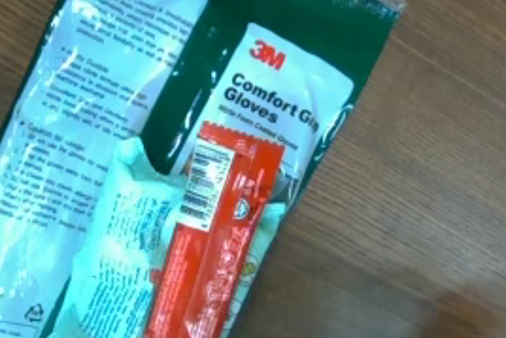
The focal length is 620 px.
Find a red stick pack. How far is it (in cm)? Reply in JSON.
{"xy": [236, 159], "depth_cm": 22.6}
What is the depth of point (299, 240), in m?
0.297
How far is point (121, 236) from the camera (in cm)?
23.4
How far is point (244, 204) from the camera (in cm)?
23.0
